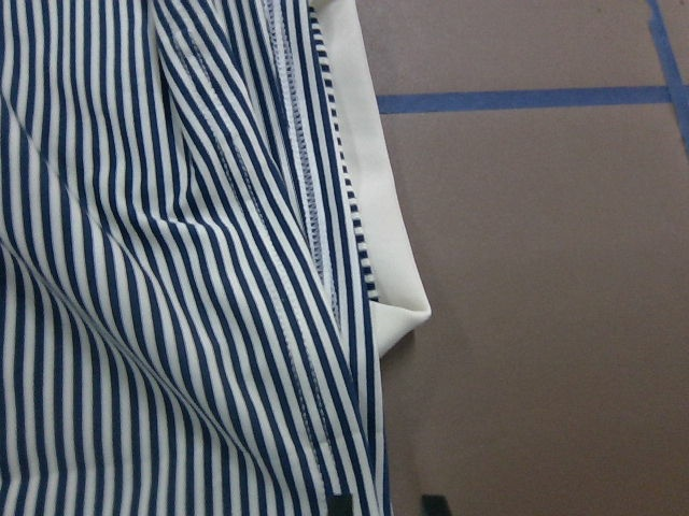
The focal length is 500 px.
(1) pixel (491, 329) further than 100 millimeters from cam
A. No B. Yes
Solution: B
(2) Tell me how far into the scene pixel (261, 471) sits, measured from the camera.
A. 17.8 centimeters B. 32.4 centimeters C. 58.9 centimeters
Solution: A
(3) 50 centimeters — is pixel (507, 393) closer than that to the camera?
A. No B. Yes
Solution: B
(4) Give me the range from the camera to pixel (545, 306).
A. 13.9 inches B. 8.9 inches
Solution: B
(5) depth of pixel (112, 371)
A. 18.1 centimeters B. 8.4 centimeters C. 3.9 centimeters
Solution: A
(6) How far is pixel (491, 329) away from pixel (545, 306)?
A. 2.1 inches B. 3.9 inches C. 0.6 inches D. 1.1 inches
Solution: D
